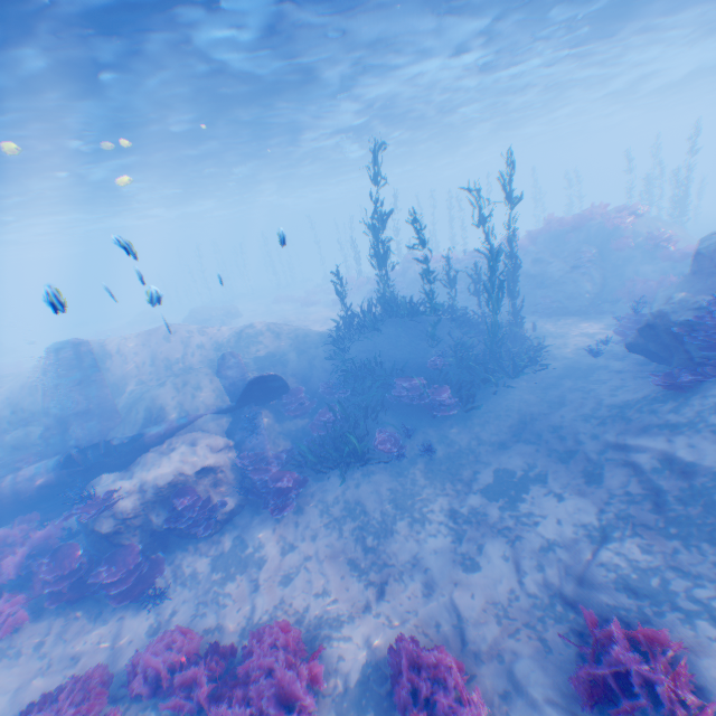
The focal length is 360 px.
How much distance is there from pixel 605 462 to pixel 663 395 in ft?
7.35

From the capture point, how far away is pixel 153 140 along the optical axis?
19.9m

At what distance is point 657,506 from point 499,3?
17.1 meters

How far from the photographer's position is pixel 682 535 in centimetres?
618

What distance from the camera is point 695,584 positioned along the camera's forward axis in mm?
5570

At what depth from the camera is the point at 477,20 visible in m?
14.1

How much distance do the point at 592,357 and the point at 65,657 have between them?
55.2 feet

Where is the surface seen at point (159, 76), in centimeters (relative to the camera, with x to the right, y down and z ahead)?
(-743, -1053, 1340)

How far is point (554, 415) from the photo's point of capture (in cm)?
1021

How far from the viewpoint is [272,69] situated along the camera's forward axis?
14.7 m

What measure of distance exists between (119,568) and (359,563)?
6007mm

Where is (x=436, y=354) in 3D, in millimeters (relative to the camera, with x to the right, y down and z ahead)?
(3100, -154, 14070)

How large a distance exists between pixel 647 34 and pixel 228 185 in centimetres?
3428

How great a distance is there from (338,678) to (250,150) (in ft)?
96.8

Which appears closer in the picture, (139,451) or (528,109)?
(139,451)

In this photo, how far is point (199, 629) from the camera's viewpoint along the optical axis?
26.7 feet

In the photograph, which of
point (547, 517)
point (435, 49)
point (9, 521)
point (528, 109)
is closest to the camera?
point (547, 517)

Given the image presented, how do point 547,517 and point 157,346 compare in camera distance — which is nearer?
point 547,517

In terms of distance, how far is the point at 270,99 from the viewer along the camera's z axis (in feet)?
57.6

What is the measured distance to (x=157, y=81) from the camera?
13688mm

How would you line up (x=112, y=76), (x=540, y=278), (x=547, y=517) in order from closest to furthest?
(x=547, y=517), (x=112, y=76), (x=540, y=278)

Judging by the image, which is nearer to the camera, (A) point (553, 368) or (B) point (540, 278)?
(A) point (553, 368)

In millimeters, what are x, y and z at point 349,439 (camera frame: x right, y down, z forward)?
(-273, 2636, 11633)
